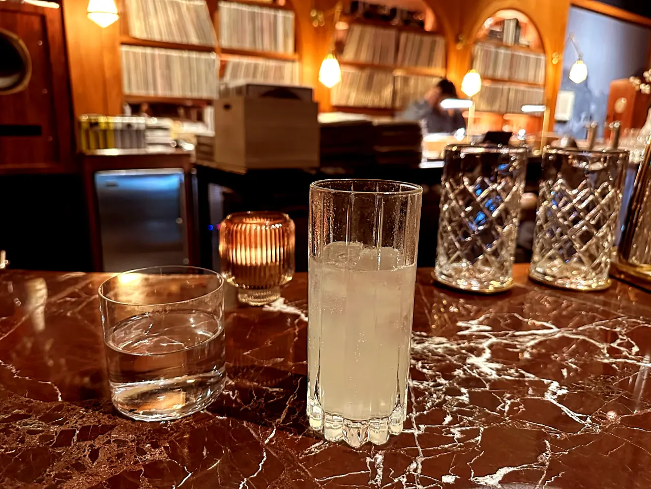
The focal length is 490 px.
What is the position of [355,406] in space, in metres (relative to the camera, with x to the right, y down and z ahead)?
(0.03, 0.16, 0.49)

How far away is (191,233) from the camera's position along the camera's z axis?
343 centimetres

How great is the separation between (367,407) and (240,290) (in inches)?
18.2

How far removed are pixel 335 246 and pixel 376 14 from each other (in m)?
4.78

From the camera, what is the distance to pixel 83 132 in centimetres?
312

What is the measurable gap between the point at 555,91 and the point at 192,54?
454cm

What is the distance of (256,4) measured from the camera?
153 inches

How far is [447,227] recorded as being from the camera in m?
0.97

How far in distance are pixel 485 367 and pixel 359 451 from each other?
25 centimetres

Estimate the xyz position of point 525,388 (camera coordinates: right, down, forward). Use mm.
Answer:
(246, 177, 603)

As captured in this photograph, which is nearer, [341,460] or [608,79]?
[341,460]

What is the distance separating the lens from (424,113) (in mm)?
4488

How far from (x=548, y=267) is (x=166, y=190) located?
8.89ft

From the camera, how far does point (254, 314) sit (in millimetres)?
818

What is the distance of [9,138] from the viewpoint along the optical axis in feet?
10.3

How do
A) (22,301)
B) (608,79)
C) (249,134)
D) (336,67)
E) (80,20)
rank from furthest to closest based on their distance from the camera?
(608,79)
(336,67)
(80,20)
(249,134)
(22,301)

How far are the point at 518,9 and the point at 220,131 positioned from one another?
502 cm

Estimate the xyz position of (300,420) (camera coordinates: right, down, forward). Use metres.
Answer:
(-0.03, 0.19, 0.52)

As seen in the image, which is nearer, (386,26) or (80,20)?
(80,20)

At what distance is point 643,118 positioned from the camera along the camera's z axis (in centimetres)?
682

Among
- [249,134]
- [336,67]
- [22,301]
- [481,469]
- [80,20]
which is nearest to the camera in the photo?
[481,469]

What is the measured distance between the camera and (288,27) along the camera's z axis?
4098 millimetres

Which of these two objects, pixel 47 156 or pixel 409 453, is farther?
pixel 47 156
